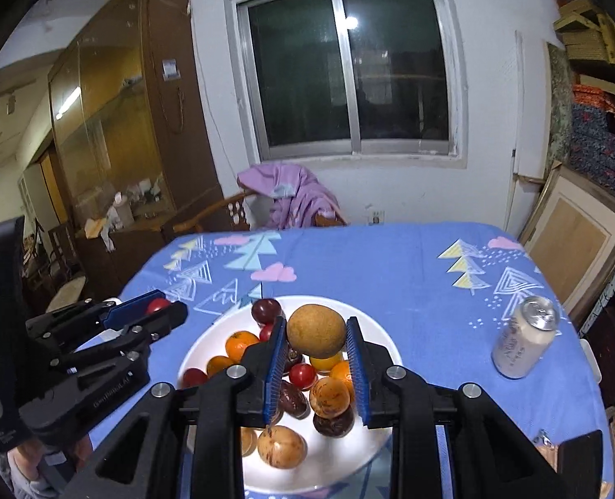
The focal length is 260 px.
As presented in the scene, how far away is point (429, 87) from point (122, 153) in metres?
1.695

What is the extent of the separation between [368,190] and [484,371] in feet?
3.837

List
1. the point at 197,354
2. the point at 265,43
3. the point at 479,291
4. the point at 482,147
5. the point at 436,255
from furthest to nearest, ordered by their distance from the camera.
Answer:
the point at 265,43 → the point at 482,147 → the point at 436,255 → the point at 479,291 → the point at 197,354

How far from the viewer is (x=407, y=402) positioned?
6.3 centimetres

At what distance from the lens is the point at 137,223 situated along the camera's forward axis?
1106 mm

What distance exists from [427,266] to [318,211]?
0.517 metres

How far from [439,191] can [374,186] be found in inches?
13.97

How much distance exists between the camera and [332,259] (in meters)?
0.468

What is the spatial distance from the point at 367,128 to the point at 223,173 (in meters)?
0.860

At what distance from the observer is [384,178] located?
48.82 inches

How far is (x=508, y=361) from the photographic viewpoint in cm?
20.1

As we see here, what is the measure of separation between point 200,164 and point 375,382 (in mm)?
1429

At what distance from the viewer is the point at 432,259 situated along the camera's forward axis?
42.1 centimetres

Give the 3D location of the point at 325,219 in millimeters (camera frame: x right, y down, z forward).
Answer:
(60, -98, 832)

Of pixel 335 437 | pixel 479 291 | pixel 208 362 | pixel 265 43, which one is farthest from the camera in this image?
pixel 265 43

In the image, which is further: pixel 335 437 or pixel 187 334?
pixel 187 334

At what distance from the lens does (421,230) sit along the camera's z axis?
500 millimetres

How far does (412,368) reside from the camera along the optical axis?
0.261 m

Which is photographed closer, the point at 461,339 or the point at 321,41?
the point at 461,339

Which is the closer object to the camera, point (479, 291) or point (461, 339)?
point (461, 339)

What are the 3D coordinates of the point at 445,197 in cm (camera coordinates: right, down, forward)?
(72.8, -28.4, 119.4)

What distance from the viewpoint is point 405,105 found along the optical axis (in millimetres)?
1116

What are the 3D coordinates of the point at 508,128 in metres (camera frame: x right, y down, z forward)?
(1.004, -0.635, 0.879)
